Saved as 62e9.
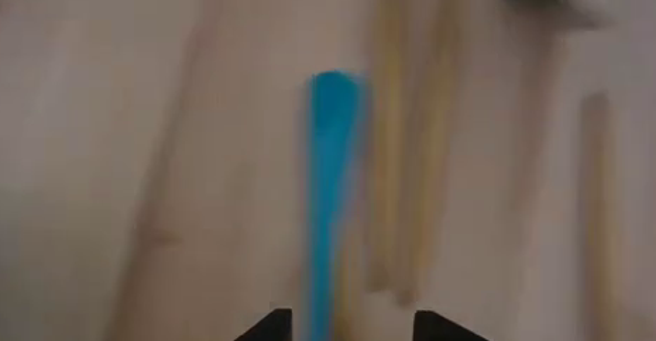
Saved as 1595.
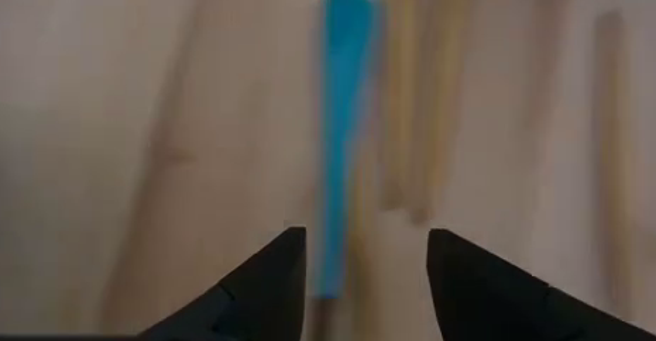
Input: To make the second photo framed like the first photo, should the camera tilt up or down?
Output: up
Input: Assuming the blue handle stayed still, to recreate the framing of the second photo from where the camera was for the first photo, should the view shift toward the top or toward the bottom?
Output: toward the bottom
